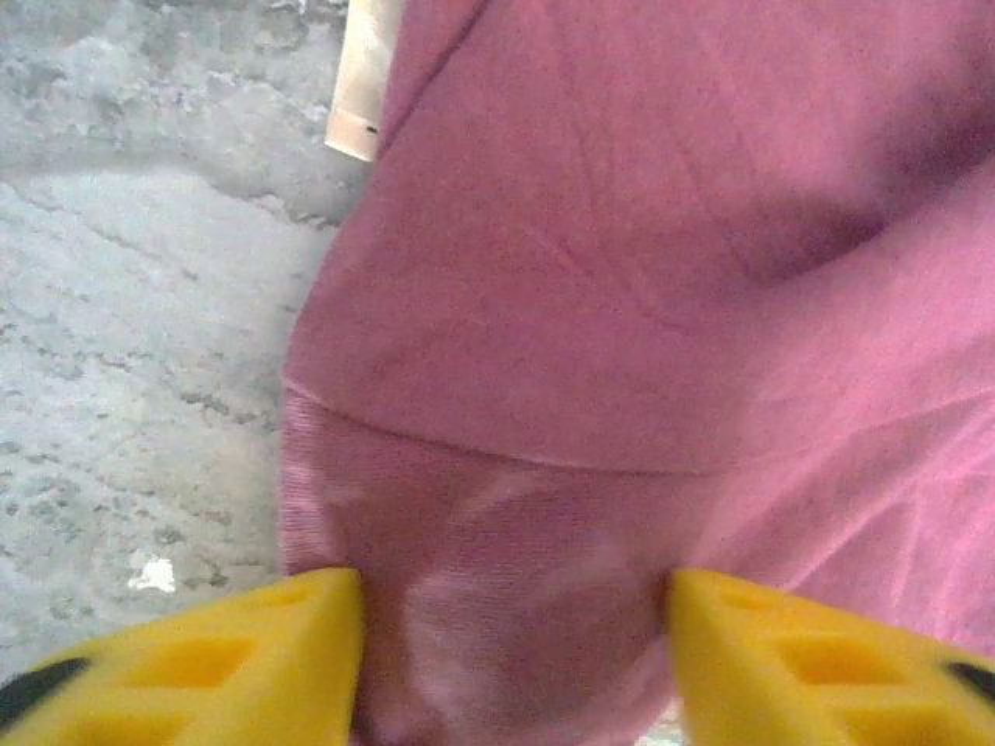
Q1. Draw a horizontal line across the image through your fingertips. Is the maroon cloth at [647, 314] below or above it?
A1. above

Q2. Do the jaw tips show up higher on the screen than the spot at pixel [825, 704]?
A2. yes

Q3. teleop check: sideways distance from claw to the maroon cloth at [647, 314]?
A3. right by 2.1 cm

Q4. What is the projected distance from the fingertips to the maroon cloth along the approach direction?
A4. 2.4 cm

